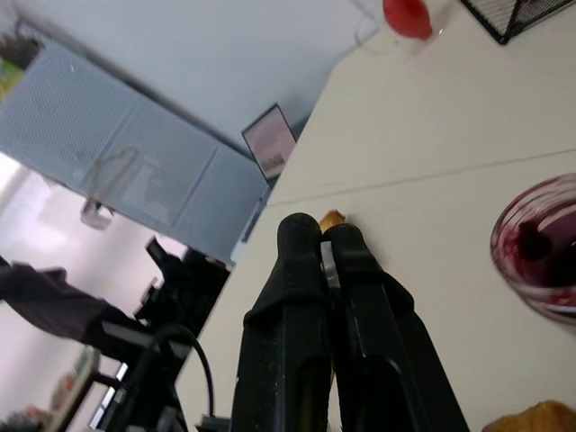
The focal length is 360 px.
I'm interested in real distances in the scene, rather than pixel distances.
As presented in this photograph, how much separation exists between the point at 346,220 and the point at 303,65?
61.0 cm

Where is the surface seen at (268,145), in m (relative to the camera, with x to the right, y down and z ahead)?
(-0.049, -0.232, 1.167)

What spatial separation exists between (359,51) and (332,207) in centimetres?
43.2

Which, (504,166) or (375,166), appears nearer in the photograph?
(504,166)

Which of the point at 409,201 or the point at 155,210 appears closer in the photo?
the point at 409,201

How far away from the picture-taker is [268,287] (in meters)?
0.073

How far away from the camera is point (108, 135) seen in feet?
4.607

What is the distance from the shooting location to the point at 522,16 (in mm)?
338

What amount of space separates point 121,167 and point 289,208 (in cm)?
106.3

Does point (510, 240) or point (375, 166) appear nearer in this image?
point (510, 240)

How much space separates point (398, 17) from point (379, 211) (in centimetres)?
28.0

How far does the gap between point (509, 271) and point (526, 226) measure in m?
0.022

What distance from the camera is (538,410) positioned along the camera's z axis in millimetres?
159

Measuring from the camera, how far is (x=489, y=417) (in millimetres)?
195

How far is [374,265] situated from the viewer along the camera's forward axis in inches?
2.94

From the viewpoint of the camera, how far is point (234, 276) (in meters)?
0.684

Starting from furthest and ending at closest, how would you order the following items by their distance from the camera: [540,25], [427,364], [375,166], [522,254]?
1. [375,166]
2. [540,25]
3. [522,254]
4. [427,364]

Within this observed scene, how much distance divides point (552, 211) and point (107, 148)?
1.527m

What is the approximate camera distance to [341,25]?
2.432ft

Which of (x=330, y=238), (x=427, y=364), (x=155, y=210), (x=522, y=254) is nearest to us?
(x=427, y=364)

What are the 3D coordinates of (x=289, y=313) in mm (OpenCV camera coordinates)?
(1, 18, 63)

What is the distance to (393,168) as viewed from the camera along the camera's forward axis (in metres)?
0.405

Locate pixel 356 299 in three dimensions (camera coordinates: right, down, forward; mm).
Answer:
(14, 16, 67)
